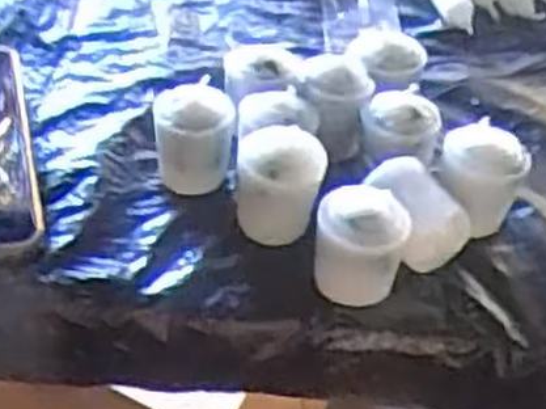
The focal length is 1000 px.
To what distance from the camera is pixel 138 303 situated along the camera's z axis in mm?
437

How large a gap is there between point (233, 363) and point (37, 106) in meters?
0.173

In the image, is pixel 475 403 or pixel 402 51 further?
pixel 402 51

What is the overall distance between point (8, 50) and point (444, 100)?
0.796ft

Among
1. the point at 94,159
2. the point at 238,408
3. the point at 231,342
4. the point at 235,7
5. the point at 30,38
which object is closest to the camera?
the point at 231,342

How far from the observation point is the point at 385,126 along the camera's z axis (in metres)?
0.473

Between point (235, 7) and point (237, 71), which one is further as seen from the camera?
point (235, 7)

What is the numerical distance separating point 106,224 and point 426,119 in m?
0.157

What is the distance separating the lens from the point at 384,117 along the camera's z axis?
475 mm

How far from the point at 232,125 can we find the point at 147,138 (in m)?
0.053

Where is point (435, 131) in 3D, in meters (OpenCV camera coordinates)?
(0.076, -0.035, 0.477)

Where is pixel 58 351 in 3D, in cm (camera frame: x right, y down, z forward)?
(-9.5, 6.5, 44.0)

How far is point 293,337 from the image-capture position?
0.438m

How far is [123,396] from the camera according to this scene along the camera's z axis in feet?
2.978

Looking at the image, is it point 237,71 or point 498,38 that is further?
point 498,38

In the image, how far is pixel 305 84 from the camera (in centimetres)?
48.8

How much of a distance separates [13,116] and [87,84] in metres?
0.047

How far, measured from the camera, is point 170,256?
1.483 feet

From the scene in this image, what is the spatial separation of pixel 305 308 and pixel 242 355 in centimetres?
3.4

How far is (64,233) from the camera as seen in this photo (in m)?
0.449

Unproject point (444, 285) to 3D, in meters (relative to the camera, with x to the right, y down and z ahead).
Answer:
(0.076, 0.035, 0.452)

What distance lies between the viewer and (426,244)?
0.445 meters

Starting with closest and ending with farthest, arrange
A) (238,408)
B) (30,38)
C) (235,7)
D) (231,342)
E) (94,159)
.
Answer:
(231,342) < (94,159) < (30,38) < (235,7) < (238,408)
